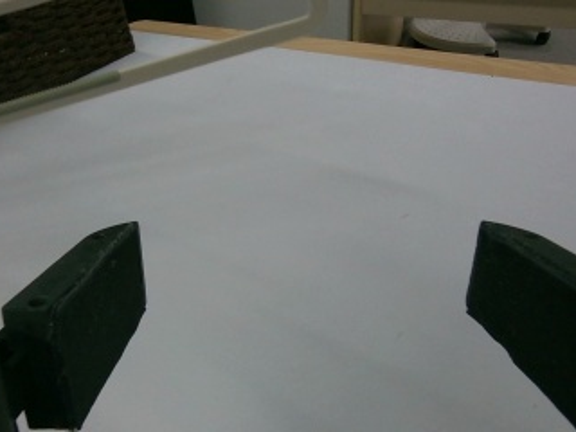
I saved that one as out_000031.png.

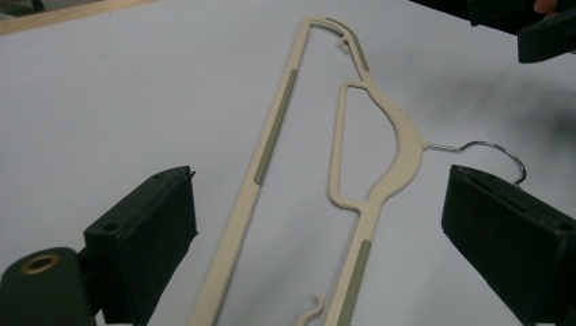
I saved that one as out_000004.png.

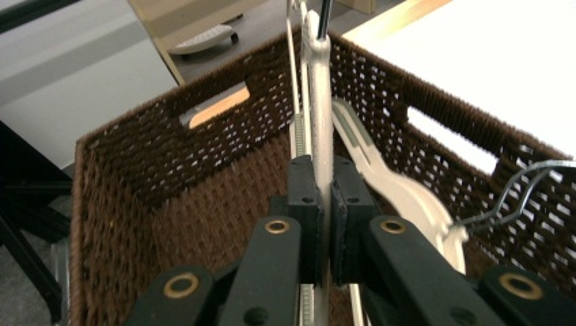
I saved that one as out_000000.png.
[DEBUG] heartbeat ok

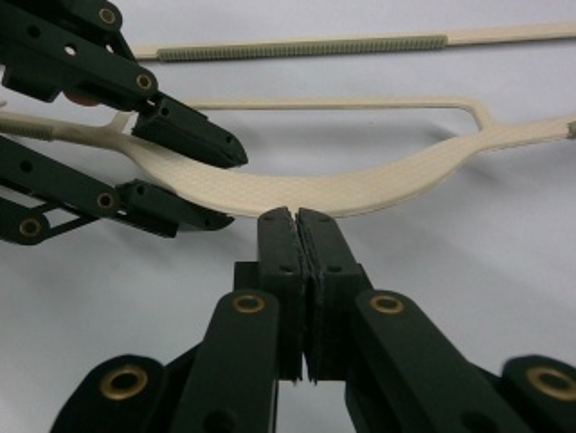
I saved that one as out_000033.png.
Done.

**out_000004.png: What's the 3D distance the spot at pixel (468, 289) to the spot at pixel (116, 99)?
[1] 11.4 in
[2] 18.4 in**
1

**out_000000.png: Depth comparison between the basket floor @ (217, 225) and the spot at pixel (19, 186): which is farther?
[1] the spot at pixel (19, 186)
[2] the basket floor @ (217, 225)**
1

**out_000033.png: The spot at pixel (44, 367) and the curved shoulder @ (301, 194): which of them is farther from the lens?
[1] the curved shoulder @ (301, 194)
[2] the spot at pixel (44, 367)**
2

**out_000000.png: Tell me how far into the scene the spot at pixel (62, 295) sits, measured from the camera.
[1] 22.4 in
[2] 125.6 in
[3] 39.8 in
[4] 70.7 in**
3

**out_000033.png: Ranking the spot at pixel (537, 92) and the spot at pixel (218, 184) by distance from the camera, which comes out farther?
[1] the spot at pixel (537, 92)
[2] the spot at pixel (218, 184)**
1

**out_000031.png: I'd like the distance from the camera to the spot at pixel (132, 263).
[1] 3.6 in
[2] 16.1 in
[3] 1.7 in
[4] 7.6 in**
1

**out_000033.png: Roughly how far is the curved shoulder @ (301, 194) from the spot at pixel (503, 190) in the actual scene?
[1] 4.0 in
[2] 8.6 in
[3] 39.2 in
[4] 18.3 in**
1

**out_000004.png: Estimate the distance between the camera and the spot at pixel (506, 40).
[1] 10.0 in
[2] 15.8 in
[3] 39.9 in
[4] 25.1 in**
2

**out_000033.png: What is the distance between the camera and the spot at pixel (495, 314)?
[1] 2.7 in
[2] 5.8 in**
2

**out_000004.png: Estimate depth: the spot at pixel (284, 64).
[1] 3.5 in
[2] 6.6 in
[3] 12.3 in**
3

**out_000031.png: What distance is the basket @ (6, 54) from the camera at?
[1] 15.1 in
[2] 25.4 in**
1

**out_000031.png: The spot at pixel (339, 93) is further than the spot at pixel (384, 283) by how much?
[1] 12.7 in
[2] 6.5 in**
2

